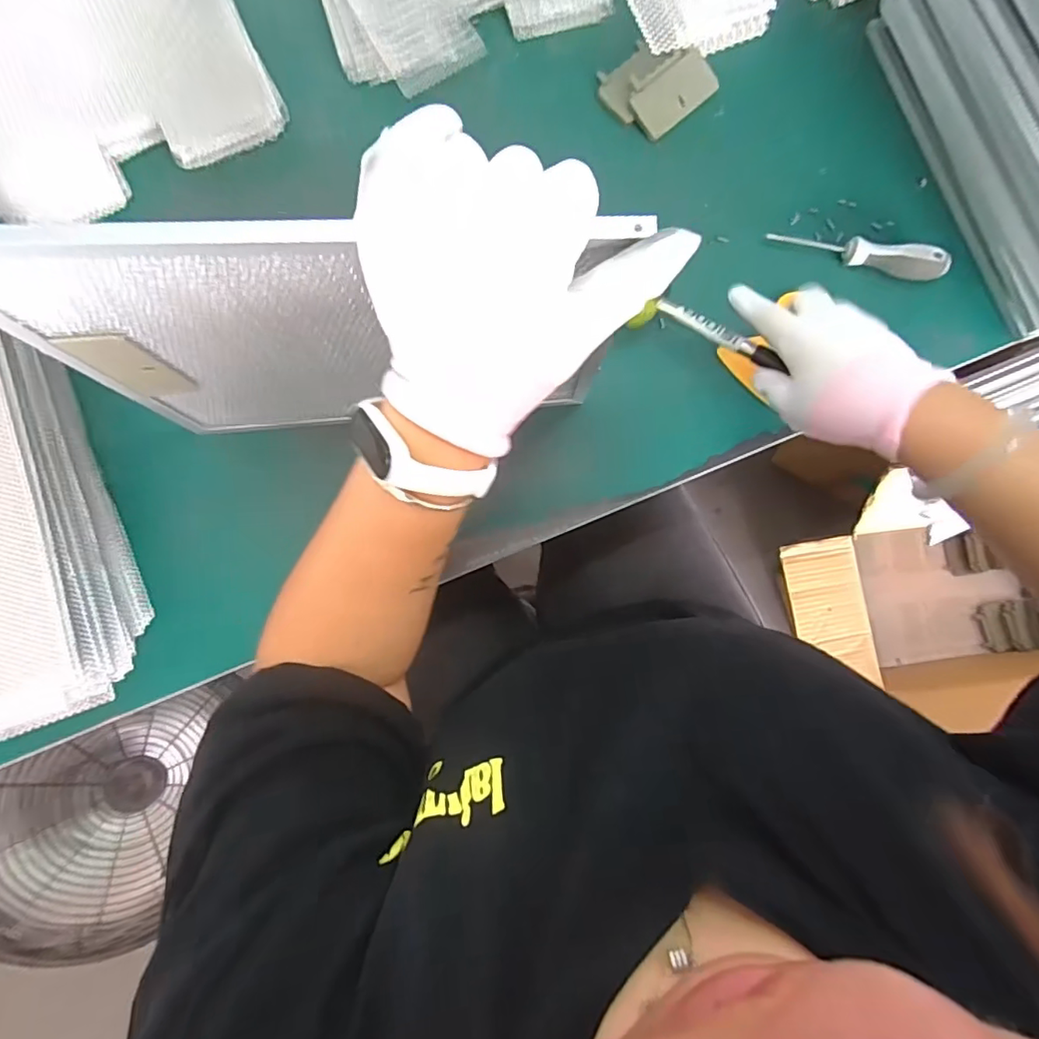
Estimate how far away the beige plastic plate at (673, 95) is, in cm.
51.6
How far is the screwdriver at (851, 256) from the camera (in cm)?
49.7
